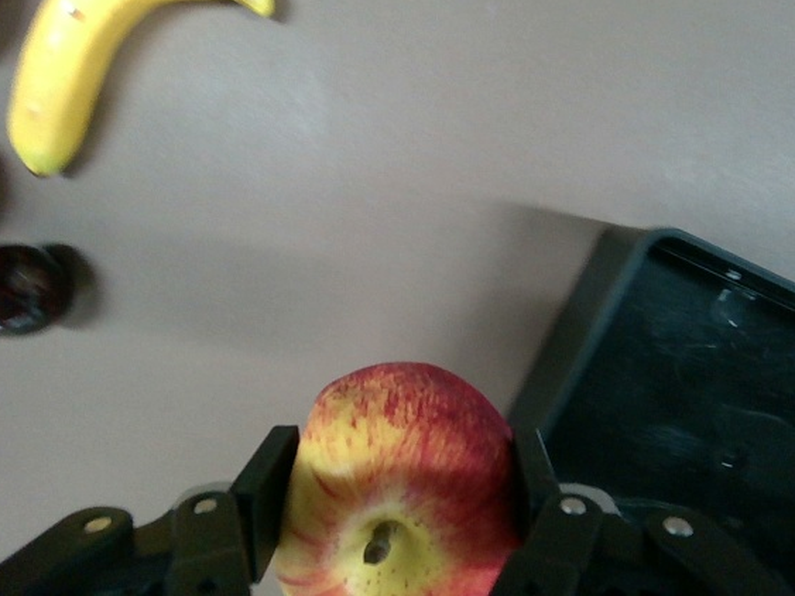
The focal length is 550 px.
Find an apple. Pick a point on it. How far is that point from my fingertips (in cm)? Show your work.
Where the fingertips would meet: at (403, 470), depth ~ 16.4 cm
Apple: at (400, 507), depth ~ 12.5 cm
Ahead = object depth - fingertip depth = 12.5 - 16.4 = -3.9 cm
Right of the fingertips ~ 0.2 cm
Down from the fingertips ~ -0.6 cm
Distance = sqrt(ahead**2 + right**2 + down**2) = sqrt((-3.9)**2 + 0.2**2 + (-0.6)**2) = 4.0 cm
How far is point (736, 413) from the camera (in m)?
0.36
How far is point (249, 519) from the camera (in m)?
0.12
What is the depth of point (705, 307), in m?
0.35
